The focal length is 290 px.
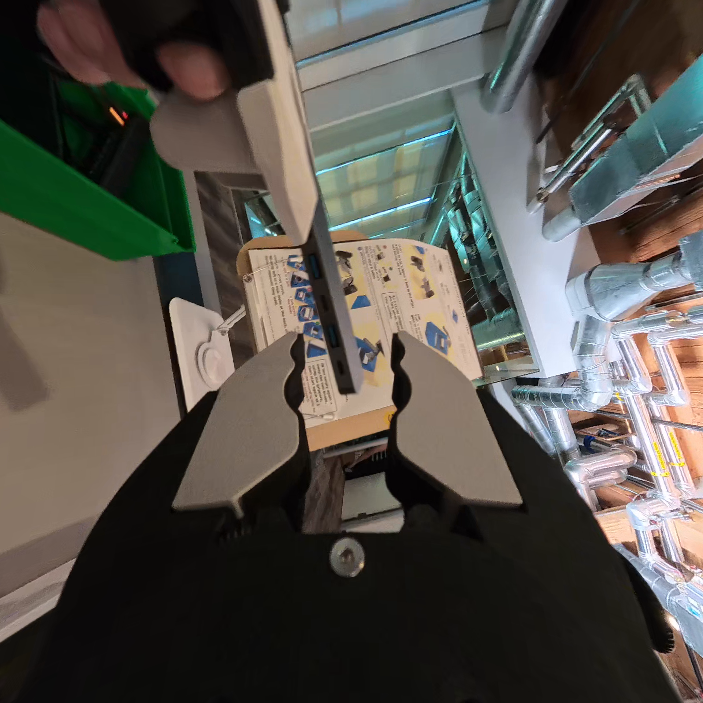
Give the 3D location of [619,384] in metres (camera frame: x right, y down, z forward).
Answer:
(2.120, 0.259, 2.334)

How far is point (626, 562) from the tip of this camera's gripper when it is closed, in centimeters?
206.6

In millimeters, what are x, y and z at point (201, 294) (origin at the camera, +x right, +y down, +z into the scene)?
(-286, -108, 564)

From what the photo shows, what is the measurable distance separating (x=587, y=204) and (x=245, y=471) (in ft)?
9.459

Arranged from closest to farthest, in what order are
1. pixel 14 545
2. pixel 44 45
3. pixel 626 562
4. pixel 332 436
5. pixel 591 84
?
pixel 44 45 < pixel 14 545 < pixel 332 436 < pixel 626 562 < pixel 591 84

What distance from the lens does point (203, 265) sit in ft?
1.959

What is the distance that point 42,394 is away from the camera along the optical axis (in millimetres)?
260

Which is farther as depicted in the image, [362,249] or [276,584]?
[362,249]

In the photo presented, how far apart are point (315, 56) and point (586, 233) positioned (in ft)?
9.506

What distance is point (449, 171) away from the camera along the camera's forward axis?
450.5 centimetres

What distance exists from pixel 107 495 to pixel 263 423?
328 mm

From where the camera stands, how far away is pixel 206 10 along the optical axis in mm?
94

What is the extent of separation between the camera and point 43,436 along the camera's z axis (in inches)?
9.96

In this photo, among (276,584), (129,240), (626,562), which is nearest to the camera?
(276,584)

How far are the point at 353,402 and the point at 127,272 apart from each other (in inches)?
14.11

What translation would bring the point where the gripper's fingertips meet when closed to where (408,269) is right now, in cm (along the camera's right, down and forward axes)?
(10.3, -14.1, 38.6)

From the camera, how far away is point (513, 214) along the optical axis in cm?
272.6

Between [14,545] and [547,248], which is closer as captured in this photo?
[14,545]

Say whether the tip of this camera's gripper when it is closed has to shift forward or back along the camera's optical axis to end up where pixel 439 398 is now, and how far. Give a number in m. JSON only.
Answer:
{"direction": "back", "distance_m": 0.055}

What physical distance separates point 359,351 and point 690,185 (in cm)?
302.3

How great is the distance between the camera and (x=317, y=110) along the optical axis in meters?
2.853

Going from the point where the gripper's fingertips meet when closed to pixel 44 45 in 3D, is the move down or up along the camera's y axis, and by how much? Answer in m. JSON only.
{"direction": "up", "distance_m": 0.121}

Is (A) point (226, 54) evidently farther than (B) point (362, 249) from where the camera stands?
No

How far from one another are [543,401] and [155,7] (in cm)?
344.3

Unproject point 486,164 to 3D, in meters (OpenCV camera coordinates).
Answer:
(1.277, -1.768, 2.790)

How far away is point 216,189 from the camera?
9.108 ft

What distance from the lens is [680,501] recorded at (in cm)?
216.0
